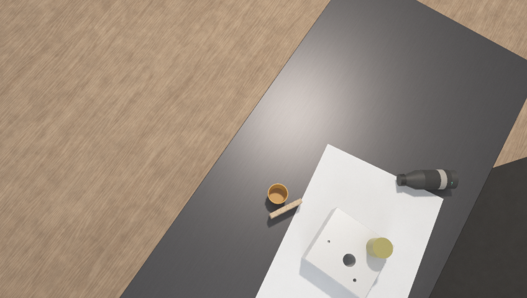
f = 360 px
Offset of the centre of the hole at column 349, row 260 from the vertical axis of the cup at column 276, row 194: 8.5 in
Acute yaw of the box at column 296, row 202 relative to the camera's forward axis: 59°
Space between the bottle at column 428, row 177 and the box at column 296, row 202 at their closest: 9.6 in
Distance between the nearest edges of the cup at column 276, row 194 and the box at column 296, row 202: 0.4 in
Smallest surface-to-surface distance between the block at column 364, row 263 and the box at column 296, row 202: 2.7 in
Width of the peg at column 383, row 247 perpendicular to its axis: 1.7 in
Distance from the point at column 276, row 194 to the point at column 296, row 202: 2.4 in
